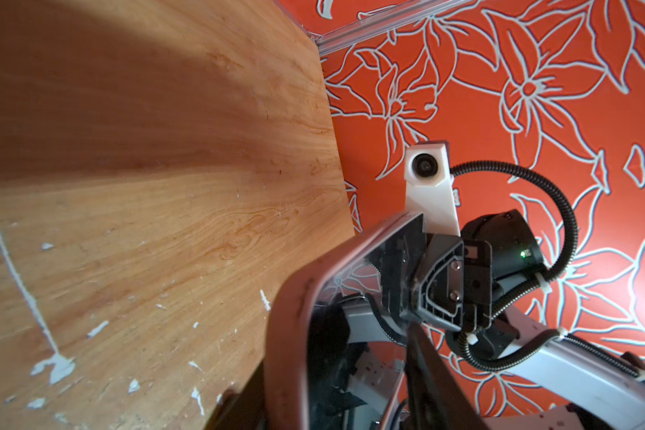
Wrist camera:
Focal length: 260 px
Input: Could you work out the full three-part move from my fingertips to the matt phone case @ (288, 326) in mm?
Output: 15 mm left, 28 mm up, 17 mm back.
